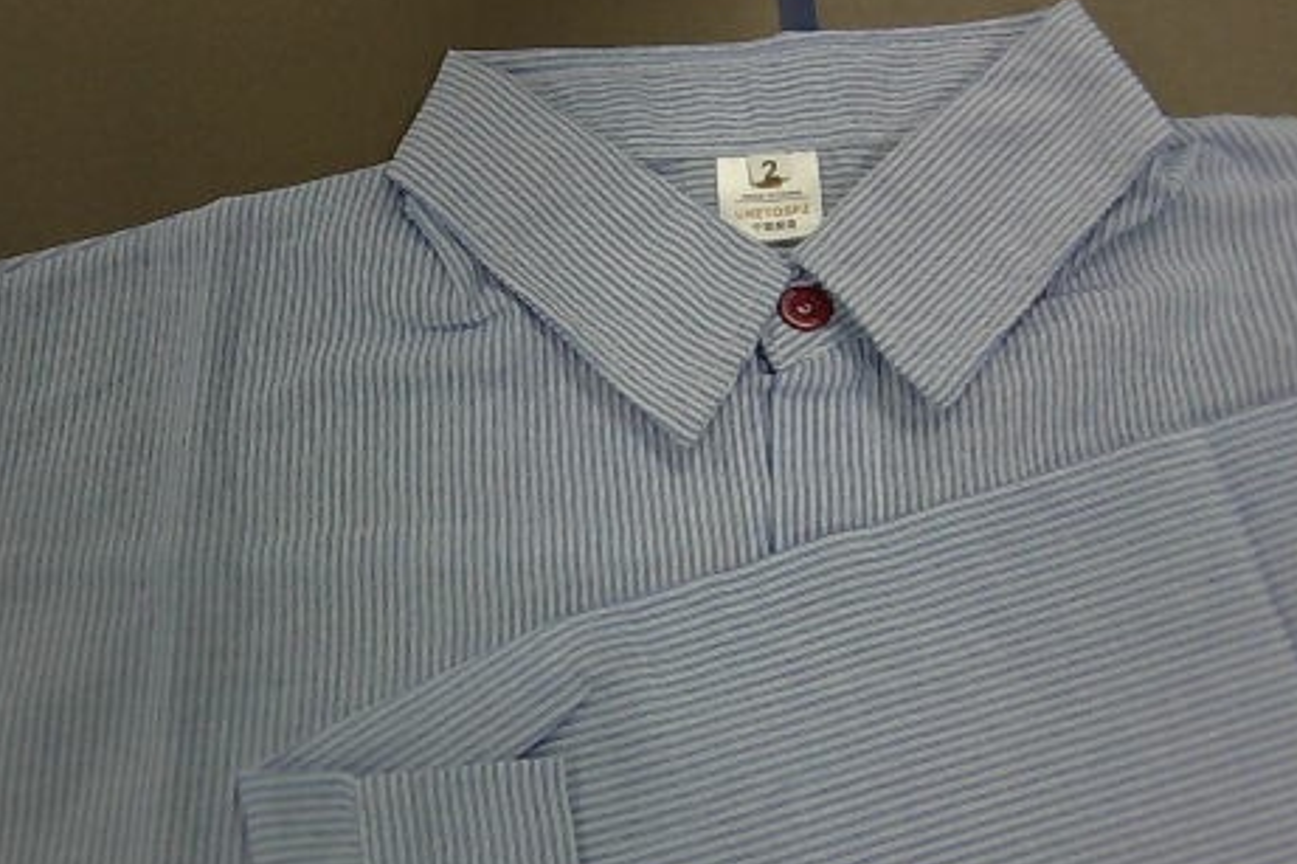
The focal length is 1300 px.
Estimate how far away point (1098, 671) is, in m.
0.28
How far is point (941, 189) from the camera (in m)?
0.32
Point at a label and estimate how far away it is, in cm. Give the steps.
Position in the image: (766, 189)
Endpoints: (718, 198), (820, 198)
Apparent size = 820 - 718 = 102 px
Physical size ≈ 2.5 cm
Distance = focal length * physical size / apparent size = 1300 * 2.5 / 102 = 31.9 cm
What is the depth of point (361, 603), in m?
0.29
